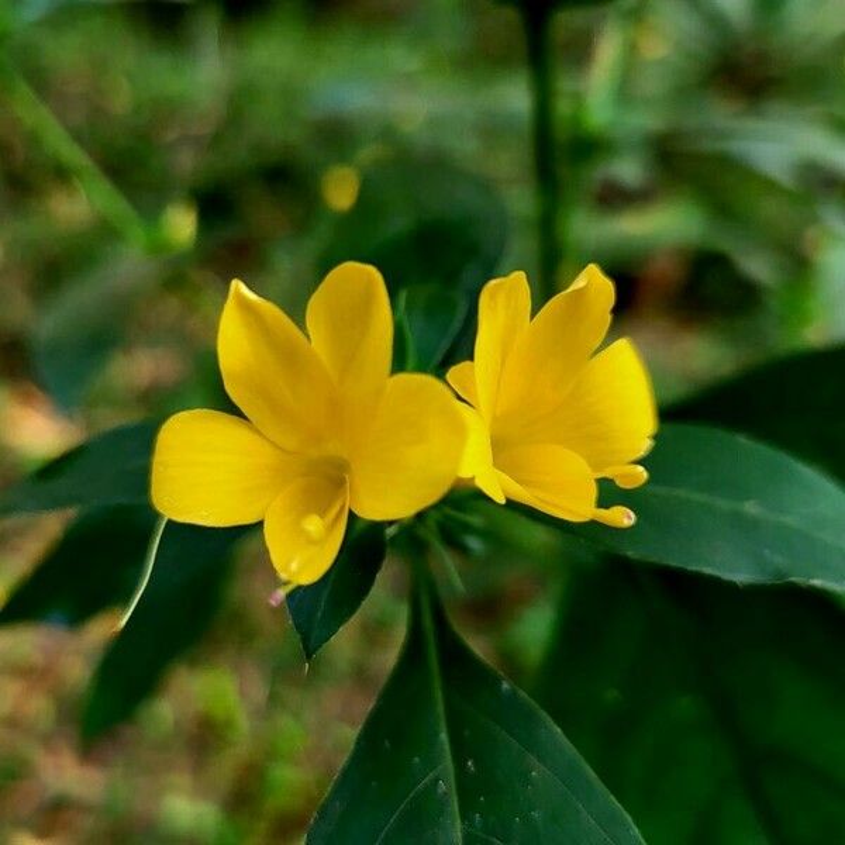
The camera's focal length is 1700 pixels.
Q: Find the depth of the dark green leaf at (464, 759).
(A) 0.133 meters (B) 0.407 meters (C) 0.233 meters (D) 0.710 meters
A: (C) 0.233 meters
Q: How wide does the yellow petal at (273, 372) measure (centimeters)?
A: 1.2 centimeters
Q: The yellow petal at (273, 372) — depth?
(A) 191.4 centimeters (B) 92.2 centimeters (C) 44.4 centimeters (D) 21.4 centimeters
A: (D) 21.4 centimeters
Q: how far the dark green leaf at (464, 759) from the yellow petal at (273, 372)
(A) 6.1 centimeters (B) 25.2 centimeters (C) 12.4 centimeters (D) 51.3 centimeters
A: (A) 6.1 centimeters
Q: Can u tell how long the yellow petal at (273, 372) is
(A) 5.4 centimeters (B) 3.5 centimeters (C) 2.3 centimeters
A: (C) 2.3 centimeters
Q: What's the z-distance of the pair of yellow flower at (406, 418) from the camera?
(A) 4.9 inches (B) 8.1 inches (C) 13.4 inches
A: (B) 8.1 inches
